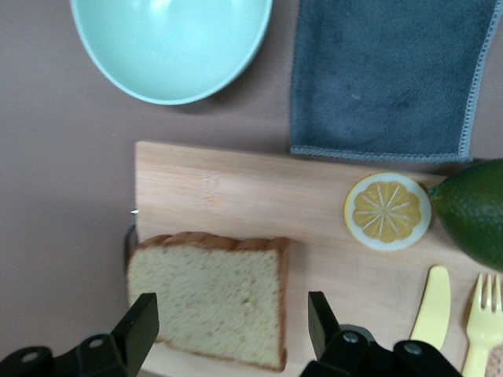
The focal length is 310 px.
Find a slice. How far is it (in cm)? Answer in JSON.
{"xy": [209, 298], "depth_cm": 25.5}
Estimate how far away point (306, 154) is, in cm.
23.0
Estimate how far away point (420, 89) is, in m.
0.204
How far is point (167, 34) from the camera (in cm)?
22.7
